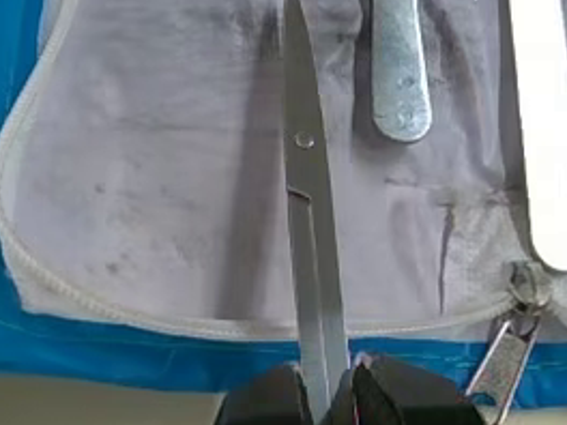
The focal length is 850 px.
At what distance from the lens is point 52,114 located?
5.28 inches

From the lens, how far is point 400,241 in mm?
136

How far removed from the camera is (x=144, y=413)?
5.32 inches

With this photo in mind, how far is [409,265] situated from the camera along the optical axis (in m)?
0.135

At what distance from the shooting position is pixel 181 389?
124 mm

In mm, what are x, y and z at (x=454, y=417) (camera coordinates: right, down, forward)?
(15, 19, 76)

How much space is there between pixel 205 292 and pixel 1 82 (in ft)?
0.150

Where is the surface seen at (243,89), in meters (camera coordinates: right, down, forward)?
(-0.007, -0.020, 0.143)

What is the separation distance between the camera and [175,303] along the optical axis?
0.422 feet

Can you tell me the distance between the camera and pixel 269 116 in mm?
142

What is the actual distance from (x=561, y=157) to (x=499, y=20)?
0.090 ft

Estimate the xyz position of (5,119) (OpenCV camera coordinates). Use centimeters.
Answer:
(-4.3, -1.4, 13.0)

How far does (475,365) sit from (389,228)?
1.00 inches

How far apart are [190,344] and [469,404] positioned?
56mm

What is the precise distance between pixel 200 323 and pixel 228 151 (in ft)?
0.098

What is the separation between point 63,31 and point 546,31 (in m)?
0.081

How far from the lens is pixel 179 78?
0.142m

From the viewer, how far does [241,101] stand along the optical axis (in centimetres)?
14.2
